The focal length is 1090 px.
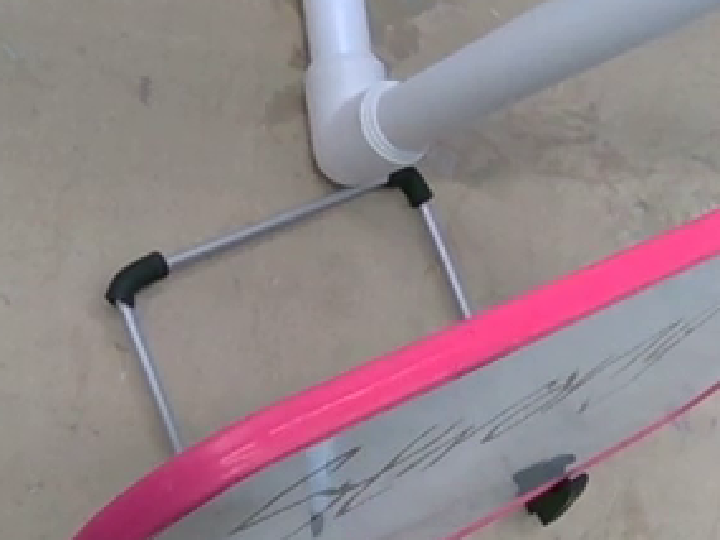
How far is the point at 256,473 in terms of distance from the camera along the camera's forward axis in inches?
4.94

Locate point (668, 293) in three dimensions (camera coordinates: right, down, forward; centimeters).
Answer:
(4.8, 0.4, 17.8)

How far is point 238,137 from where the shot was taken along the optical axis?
0.45 meters

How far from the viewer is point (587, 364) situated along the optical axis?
0.20 metres

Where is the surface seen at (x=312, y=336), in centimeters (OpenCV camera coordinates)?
(-2.1, 2.8, 44.8)

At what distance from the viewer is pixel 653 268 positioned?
0.528ft

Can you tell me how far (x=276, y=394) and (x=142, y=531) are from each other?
1.028 feet

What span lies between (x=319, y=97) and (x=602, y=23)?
5.77 inches

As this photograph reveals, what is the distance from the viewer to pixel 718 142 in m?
0.60

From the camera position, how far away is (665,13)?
31.9 cm

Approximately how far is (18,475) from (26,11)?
0.17 metres

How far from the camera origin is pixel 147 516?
0.401 feet

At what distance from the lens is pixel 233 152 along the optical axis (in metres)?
0.45

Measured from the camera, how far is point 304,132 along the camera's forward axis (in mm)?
464

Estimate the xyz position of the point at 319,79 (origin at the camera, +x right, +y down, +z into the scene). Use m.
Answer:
(-0.018, -0.076, 0.451)
